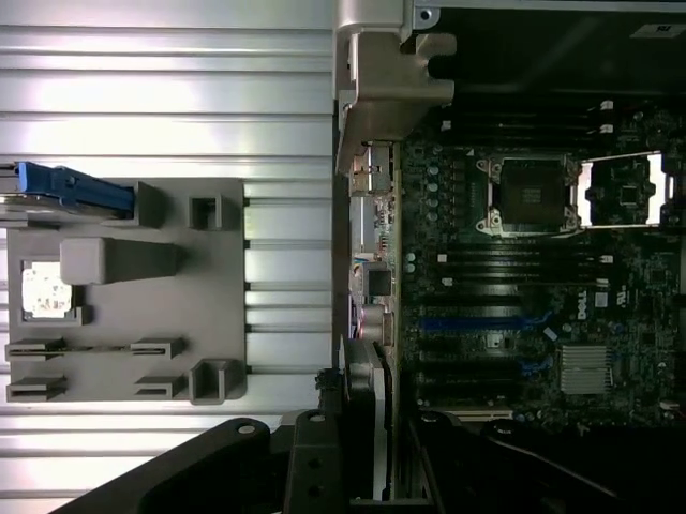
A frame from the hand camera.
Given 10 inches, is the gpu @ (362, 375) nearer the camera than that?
Yes.
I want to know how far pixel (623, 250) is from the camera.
Approximately 15.2 inches.
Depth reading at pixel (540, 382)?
Approximately 15.3 inches.
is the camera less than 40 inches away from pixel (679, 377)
Yes.
